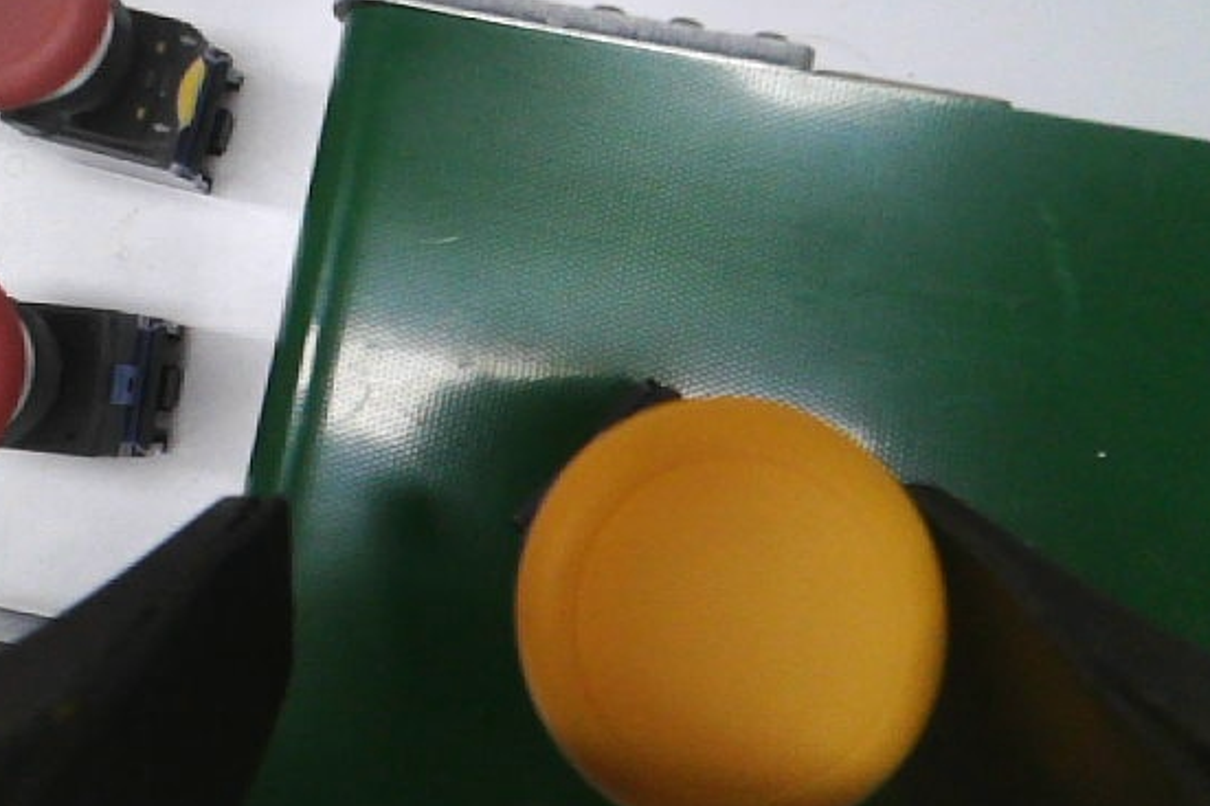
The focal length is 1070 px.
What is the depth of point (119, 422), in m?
0.21
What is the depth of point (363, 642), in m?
0.17
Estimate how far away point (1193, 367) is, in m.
0.17
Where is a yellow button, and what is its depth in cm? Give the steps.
Position in the image: (734, 611)
Endpoints: (517, 619), (945, 619)
Size in the image = 945 − 517 = 428 px
Physical size ≈ 4.1 cm
Depth = focal length × physical size ÷ size in the image = 1070 × 4.1 ÷ 428 = 10.2 cm
